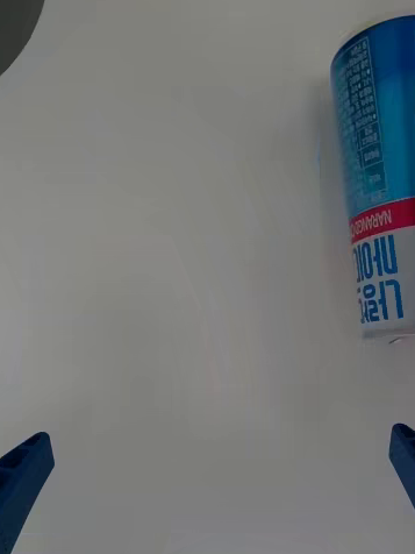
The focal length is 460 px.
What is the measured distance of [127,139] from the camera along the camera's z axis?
26.8 centimetres

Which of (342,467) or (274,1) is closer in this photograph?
(342,467)

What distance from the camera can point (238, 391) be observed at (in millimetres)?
225

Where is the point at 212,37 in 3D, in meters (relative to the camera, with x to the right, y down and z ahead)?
(0.003, -0.134, 0.267)

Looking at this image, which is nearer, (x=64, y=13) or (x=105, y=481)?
(x=105, y=481)

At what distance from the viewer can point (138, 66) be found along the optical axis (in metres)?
0.274

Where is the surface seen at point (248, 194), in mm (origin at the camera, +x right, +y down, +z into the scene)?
(22, -43, 245)

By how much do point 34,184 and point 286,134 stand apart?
148 millimetres

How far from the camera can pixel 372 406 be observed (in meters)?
0.207

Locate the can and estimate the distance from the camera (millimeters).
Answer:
(414, 177), 180 millimeters

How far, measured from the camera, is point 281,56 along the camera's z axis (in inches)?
10.05

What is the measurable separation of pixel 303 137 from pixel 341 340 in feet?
0.353

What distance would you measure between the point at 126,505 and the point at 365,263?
16.9 cm

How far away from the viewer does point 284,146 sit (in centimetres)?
24.5

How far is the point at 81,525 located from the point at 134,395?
7.4 cm

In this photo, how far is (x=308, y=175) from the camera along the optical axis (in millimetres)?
239

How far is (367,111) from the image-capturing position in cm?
19.2
